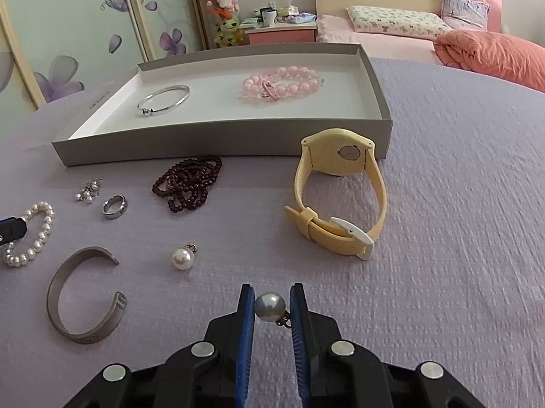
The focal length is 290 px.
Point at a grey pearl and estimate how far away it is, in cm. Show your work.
Location: (269, 306)
Edges: (269, 292), (269, 322)
Apparent size = 322 - 292 = 30 px
Actual size ~ 1.2 cm
Depth = focal length * actual size / apparent size = 290 * 1.2 / 30 = 11.6 cm
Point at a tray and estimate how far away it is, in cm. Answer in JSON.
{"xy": [216, 121], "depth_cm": 19.9}
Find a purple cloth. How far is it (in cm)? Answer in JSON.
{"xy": [507, 270], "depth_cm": 13.4}
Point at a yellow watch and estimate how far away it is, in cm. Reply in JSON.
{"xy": [332, 151], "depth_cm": 17.7}
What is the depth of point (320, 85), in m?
0.293
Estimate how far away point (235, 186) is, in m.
0.204
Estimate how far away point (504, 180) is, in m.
0.181
